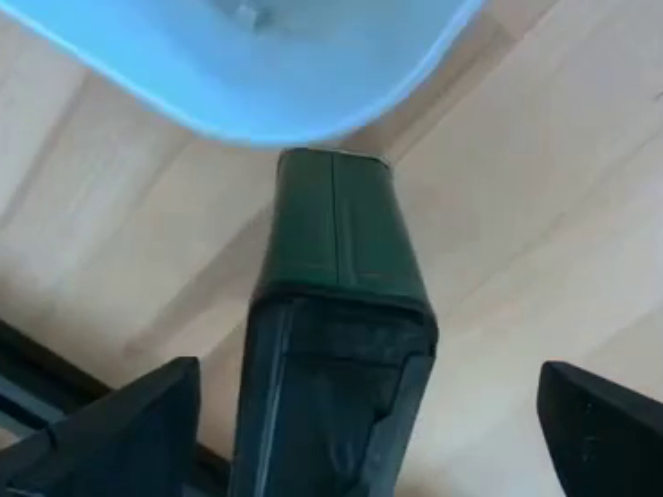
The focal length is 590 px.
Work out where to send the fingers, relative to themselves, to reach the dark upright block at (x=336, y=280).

0.6 cm to the left, 2.3 cm up and 0.7 cm back in the gripper frame.

